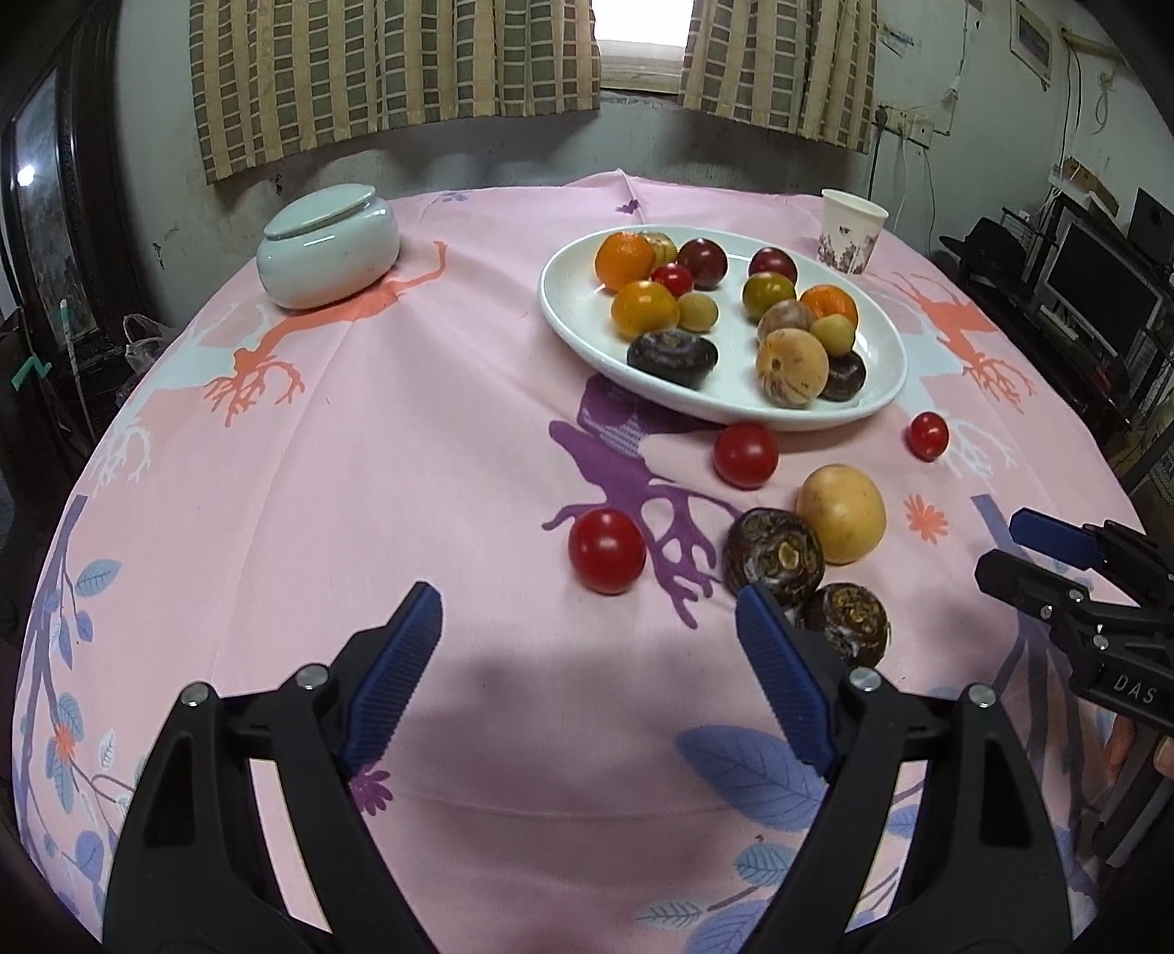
<question>Of the red tomato near (x=605, y=544) and the white jar near (x=332, y=243), which is smaller once you account for perspective?</question>
<answer>the red tomato</answer>
<question>If the paper cup near (x=853, y=223) stays put, which way does the red tomato near (x=605, y=544) go to reach it, right or left?</question>
<answer>right</answer>
<question>With the white plate near (x=577, y=306) as the reference, is the tan round fruit near (x=841, y=505) down or up on screen?</question>
<answer>down</answer>
<question>From the white jar near (x=332, y=243) to the paper cup near (x=853, y=223): what is the 3D move in camera-relative left/right, up/down and forward/back?</question>
<answer>18.0 in right; 2.0 in up; 1.5 in forward</answer>
<question>Can you tell me if the white plate near (x=577, y=306) is right or left of the white jar near (x=332, y=243) in this shot?</question>
<answer>right</answer>
<question>Which vertical direction in the frame gets the white plate near (x=577, y=306) over to the red tomato near (x=605, y=544)?</question>
<answer>down</answer>
<question>If the tan round fruit near (x=841, y=505) stays put, which way does the white plate near (x=577, y=306) go to reach it, right or left?</question>
<answer>right</answer>
<question>in terms of distance from the camera, is the red tomato near (x=605, y=544) farther or closer than the white jar near (x=332, y=243)?</question>
<answer>closer</answer>
